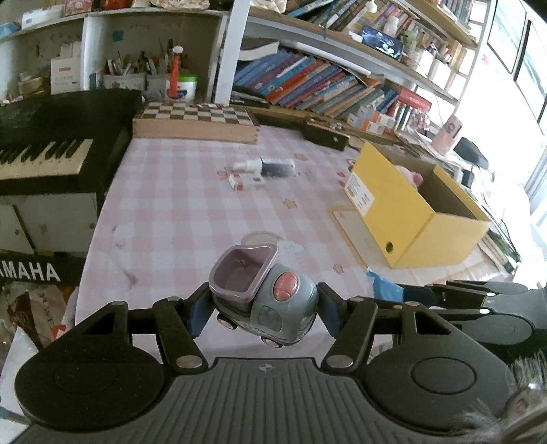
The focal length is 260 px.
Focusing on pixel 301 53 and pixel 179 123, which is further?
pixel 301 53

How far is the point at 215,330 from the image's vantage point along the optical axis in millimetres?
234

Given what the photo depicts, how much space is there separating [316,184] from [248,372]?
466 mm

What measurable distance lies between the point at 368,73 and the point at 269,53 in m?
0.35

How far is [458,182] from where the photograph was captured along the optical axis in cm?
73.1

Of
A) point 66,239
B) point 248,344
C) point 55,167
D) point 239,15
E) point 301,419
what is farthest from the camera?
point 66,239

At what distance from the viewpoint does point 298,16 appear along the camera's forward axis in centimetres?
54.8

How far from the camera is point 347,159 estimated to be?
648 mm

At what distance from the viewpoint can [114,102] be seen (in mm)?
478

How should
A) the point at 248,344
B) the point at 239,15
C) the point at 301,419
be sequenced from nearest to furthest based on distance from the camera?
the point at 301,419 < the point at 248,344 < the point at 239,15

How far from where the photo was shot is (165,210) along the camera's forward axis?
341 mm

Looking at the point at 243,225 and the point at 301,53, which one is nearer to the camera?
the point at 243,225

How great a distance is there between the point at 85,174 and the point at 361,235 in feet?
1.56

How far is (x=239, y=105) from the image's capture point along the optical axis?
65.5 cm

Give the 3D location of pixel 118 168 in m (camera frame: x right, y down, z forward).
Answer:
(-0.256, -0.103, 0.390)

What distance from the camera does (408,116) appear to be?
2.761 feet

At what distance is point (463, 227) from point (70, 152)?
2.320ft

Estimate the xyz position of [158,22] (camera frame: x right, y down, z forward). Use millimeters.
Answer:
(-355, -686, 593)

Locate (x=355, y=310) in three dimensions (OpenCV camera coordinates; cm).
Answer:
(3.5, 3.2, 8.9)

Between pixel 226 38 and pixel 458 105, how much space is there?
94.1cm

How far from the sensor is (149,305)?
234 millimetres

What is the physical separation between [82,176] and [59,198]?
56.8 cm

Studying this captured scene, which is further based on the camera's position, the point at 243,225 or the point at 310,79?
the point at 310,79
